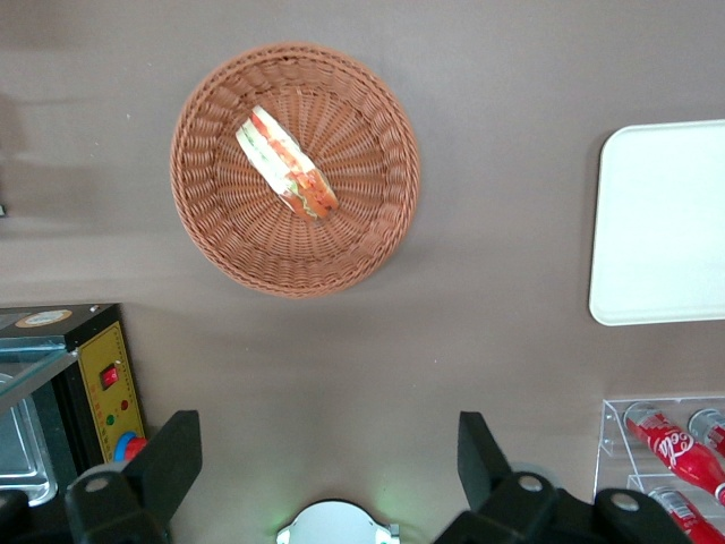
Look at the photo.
How far left or right, up or down, and forward or back must the fingertips move to reach the basket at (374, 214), in cm?
2.6 to the right / 6.5 up / 42.3 forward

how far left right up down to get on the sandwich
Give it in cm.
7.7 to the left / 12.6 up

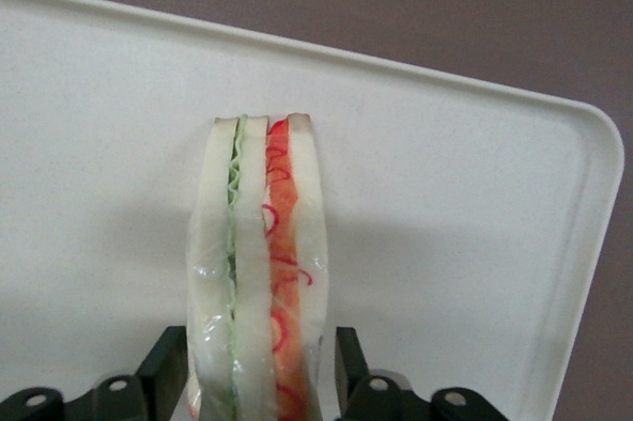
How far left or right, up or down, and forward or back must the fingertips move to reach the tray at (78, 142), in cm?
8.9 to the left / 7.9 up / 4.4 forward

